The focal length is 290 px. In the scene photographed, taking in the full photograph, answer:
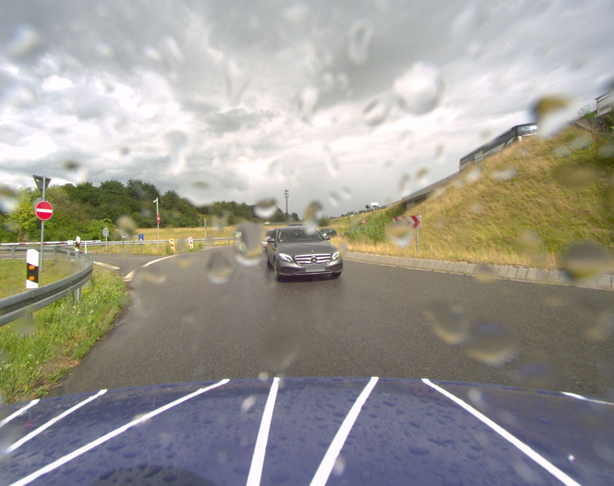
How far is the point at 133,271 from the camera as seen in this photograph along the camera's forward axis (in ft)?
35.3

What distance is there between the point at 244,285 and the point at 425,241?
9.84 m

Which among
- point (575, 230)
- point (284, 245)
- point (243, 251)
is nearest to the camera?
point (284, 245)

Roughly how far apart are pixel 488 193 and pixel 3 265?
23.3 metres

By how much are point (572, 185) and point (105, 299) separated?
54.2ft

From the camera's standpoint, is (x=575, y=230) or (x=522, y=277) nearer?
(x=522, y=277)

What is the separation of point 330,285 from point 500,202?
10.2m

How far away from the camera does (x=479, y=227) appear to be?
518 inches

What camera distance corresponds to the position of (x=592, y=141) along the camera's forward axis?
13.9 meters

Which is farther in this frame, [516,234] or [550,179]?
[550,179]

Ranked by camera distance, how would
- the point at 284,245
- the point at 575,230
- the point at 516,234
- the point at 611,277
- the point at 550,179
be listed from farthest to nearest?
the point at 550,179, the point at 516,234, the point at 575,230, the point at 284,245, the point at 611,277

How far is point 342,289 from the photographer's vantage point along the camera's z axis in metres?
7.48

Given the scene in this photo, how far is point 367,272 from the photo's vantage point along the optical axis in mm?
9959

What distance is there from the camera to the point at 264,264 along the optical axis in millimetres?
12226

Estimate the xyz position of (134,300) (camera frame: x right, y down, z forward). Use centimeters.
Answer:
(-422, 139, 665)

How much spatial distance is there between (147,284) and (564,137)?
758 inches

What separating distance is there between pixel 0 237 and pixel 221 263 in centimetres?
3428

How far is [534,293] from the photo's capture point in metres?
6.86

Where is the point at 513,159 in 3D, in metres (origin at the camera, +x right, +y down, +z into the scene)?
(11.31, -4.68, 17.31)

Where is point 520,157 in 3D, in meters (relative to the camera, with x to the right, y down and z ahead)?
(11.40, -4.70, 16.97)

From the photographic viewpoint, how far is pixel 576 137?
1447 cm

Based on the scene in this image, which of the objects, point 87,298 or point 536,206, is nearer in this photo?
point 87,298

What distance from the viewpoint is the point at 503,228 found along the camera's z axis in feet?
40.6
